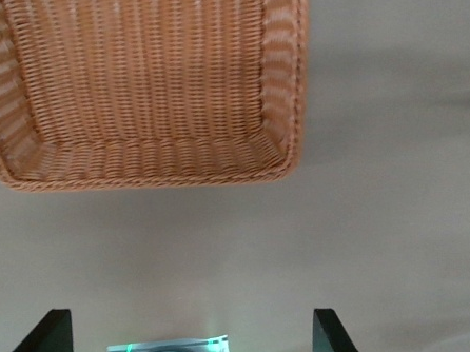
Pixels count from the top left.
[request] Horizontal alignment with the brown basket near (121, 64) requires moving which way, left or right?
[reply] Left.
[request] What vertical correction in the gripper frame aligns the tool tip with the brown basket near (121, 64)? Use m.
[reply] Up by 0.147 m.
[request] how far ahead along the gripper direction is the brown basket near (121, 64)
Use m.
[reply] About 0.308 m.
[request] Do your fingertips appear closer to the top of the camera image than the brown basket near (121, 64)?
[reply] No.
